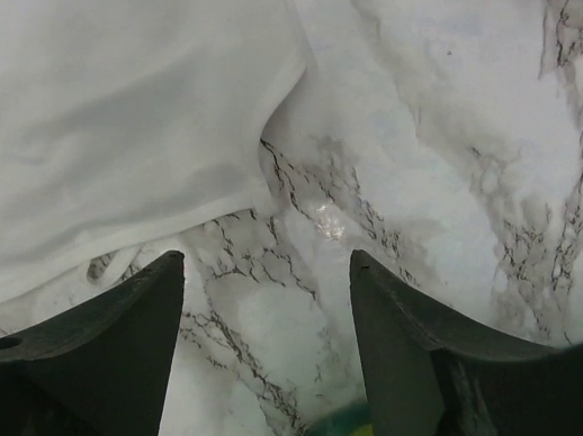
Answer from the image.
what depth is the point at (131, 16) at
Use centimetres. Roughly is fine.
About 17 cm.

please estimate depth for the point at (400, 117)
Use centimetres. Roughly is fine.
Roughly 19 cm.

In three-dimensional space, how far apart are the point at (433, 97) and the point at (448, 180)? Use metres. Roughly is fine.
It's about 0.04 m.

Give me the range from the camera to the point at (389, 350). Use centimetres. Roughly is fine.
Depth: 9 cm.

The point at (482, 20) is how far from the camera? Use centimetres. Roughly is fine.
18 cm, roughly.

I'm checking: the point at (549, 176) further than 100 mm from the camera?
Yes.

